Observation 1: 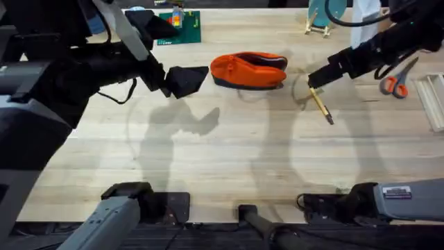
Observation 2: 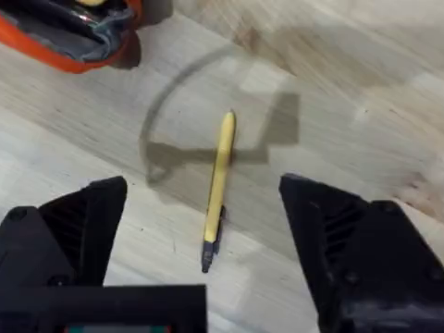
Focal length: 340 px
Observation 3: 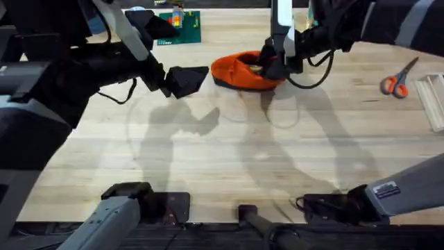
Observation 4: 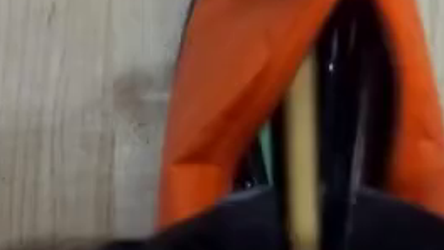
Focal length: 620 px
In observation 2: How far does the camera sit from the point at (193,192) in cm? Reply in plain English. Looks like 29.3cm.
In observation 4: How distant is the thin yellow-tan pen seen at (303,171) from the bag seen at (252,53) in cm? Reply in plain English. About 4.2cm.
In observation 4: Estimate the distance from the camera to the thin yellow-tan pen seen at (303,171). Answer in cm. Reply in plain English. Around 19.6cm.
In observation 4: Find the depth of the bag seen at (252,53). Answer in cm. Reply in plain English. Maybe 20.2cm.
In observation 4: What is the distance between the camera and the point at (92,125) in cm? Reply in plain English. About 26.6cm.
